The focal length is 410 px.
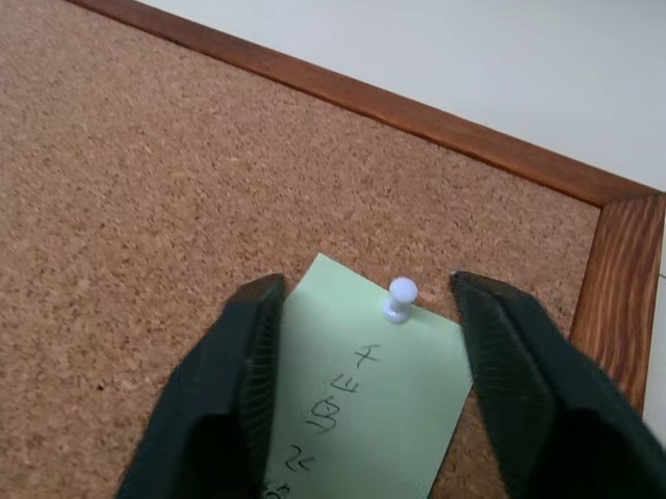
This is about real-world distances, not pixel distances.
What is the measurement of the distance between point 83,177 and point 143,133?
2.7 centimetres

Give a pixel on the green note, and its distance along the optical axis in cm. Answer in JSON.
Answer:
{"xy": [365, 395], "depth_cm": 9.5}

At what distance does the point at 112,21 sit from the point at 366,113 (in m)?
0.139

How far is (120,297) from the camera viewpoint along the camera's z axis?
0.107 meters

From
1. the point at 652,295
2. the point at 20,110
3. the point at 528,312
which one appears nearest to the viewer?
the point at 528,312

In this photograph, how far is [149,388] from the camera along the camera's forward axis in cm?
9.4

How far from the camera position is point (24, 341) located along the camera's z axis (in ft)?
0.324

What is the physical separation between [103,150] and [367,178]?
0.302ft

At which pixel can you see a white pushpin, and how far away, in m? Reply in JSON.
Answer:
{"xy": [400, 295], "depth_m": 0.099}

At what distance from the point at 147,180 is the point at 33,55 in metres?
0.101

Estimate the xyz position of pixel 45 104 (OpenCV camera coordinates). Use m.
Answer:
(-0.108, -0.055, 0.154)

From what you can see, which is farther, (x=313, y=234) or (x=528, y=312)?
(x=313, y=234)

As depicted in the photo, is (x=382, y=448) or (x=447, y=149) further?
(x=447, y=149)

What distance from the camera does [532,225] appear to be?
131 millimetres

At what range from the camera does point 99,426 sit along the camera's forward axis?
89mm

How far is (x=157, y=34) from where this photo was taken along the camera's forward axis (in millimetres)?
191

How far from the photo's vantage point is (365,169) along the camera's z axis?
143 millimetres

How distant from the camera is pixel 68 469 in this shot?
0.274 feet

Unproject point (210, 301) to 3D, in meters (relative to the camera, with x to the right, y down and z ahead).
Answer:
(-0.031, 0.014, 0.108)
